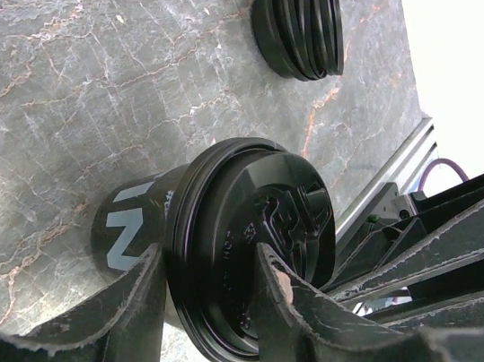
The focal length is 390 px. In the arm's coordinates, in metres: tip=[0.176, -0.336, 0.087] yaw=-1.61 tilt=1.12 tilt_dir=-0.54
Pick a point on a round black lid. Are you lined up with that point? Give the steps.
Round black lid: pixel (250, 232)
Where the gripper would land if lowered straight down: (209, 253)
Gap right in the picture ~ 0.007 m
Gap up in the picture ~ 0.008 m
Picture right, in the arm's axes = (cos(yaw), sin(yaw)) = (cos(-1.61), sin(-1.61)) = (-0.039, -0.999)
Picture up, in the arm's axes = (-sin(yaw), cos(yaw)) = (0.999, -0.039)
Move = gap right * picture right + gap up * picture up = 0.007 * (-0.039, -0.999) + 0.008 * (0.999, -0.039) = (0.008, -0.007) m
Goal = tip + move = (0.176, -0.336) + (0.008, -0.007) = (0.184, -0.343) m
Distance to move = sqrt(0.008**2 + (-0.007)**2) = 0.011 m
Lined up (within 0.02 m)? 0.011 < 0.02, so yes
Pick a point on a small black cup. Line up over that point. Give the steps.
Small black cup: pixel (127, 226)
Where the gripper would land if lowered straight down: (209, 253)
Gap right in the picture ~ -0.010 m
Gap up in the picture ~ 0.011 m
Picture right, in the arm's axes = (cos(yaw), sin(yaw)) = (cos(-1.61), sin(-1.61)) = (-0.039, -0.999)
Picture up, in the arm's axes = (-sin(yaw), cos(yaw)) = (0.999, -0.039)
Move = gap right * picture right + gap up * picture up = -0.010 * (-0.039, -0.999) + 0.011 * (0.999, -0.039) = (0.011, 0.010) m
Goal = tip + move = (0.176, -0.336) + (0.011, 0.010) = (0.187, -0.326) m
Distance to move = sqrt(0.011**2 + 0.010**2) = 0.015 m
Lined up before moving (within 0.02 m)? 0.015 < 0.02, so yes
